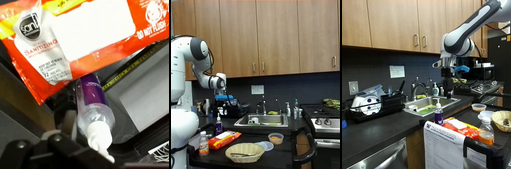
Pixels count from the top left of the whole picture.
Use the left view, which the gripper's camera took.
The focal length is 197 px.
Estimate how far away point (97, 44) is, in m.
0.29
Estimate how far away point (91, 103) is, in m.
0.26
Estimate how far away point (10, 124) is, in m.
0.35
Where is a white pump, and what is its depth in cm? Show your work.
Position in the image: (99, 133)
Opposite edges: (87, 143), (111, 141)
Size in pixels = sqrt((111 - 87)^2 + (143 - 141)^2) = 24 px
True size ≈ 2.6 cm
Distance from the camera = focal length * true size / size in pixels = 197 * 2.6 / 24 = 21.3 cm
